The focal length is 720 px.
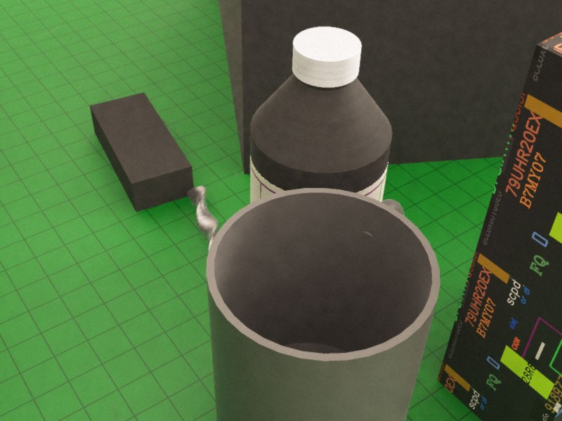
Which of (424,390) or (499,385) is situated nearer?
(499,385)

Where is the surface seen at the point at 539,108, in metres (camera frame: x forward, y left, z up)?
(0.245, -0.088, 0.035)

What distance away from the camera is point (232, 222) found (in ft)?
0.953

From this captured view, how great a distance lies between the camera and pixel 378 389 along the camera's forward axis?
26.2 cm

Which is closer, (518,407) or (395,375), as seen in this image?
(395,375)

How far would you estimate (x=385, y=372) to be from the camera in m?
0.256

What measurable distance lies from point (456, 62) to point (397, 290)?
189mm

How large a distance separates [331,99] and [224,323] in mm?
116

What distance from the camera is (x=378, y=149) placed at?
33.1 cm

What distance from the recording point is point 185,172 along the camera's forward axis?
451mm

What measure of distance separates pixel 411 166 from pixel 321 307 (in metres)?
0.172

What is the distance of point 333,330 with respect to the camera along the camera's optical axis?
36.6 centimetres

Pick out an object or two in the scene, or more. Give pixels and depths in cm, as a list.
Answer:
- mug [319, 302]: 35.4 cm

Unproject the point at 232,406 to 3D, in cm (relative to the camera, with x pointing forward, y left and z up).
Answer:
(29.1, 1.9, -7.9)

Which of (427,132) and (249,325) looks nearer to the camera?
(249,325)

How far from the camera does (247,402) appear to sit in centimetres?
27.8

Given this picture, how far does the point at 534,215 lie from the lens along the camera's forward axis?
26.6 centimetres

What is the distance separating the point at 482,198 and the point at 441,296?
9.3 cm
